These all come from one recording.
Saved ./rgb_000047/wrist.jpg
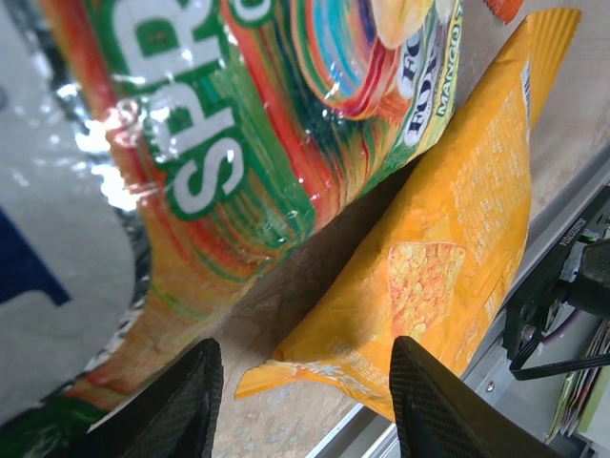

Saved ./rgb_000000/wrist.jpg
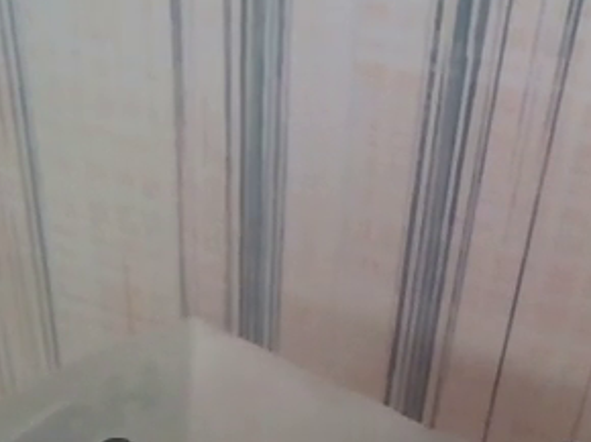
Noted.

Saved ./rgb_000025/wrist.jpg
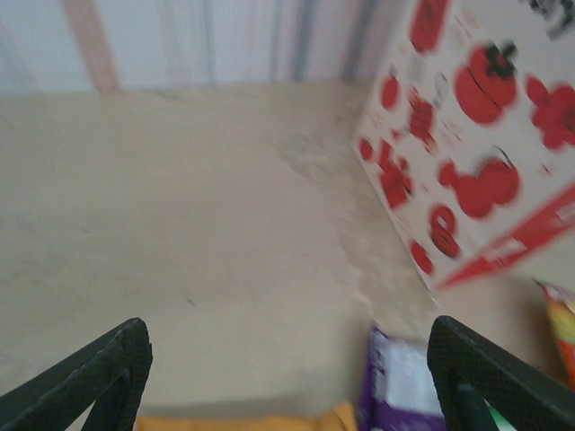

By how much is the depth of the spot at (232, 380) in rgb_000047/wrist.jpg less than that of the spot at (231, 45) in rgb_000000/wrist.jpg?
0.226 metres
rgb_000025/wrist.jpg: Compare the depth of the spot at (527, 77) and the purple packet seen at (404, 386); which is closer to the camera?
the spot at (527, 77)
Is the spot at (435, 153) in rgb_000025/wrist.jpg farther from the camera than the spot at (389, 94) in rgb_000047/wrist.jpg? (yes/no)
yes
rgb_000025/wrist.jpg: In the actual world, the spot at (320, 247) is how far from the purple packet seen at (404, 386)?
0.152 metres
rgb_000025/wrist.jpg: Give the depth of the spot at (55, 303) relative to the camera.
0.311 metres
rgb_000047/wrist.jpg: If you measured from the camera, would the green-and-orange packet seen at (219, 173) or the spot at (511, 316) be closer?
the green-and-orange packet seen at (219, 173)
